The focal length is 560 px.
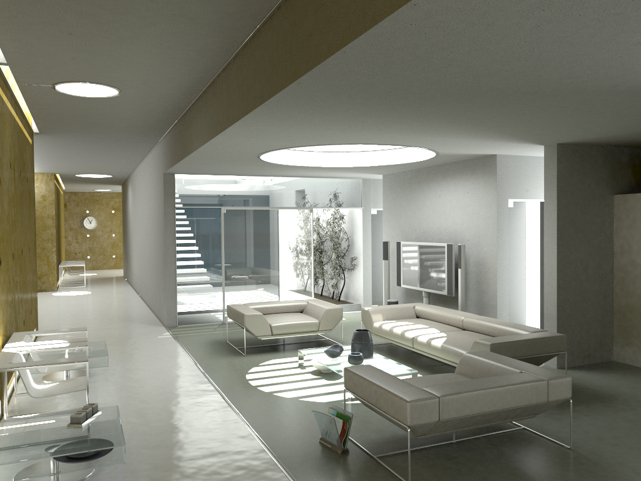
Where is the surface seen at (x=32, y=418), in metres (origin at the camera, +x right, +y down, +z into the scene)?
(-2.21, 1.36, 4.26)

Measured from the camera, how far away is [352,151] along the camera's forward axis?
8881 mm

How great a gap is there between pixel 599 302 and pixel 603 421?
7.88 feet

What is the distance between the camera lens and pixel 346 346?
7.12 metres

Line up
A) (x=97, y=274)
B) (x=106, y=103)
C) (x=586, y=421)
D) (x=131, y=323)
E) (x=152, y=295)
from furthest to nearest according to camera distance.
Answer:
1. (x=97, y=274)
2. (x=152, y=295)
3. (x=131, y=323)
4. (x=106, y=103)
5. (x=586, y=421)

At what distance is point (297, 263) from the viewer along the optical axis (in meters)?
10.7

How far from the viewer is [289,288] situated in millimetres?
10616

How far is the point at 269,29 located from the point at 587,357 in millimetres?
5501

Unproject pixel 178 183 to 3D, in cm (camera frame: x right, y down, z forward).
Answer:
(-250, -101, 981)

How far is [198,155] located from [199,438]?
3.95 m

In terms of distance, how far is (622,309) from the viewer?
22.7ft

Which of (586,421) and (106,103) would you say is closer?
(586,421)

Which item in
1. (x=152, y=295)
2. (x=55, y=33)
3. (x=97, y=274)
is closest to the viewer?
(x=55, y=33)

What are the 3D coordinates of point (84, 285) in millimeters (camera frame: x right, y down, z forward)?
(-7283, 1383, 17155)

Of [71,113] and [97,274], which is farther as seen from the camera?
[97,274]

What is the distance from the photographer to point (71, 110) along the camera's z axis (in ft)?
23.9

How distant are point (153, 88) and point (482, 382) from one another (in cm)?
460

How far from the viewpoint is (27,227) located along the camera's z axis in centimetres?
776

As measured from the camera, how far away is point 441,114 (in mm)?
4788

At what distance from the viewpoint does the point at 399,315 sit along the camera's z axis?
25.9 feet

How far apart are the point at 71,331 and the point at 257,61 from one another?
355 centimetres

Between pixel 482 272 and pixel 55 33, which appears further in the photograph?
pixel 482 272

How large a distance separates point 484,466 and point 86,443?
2.79m
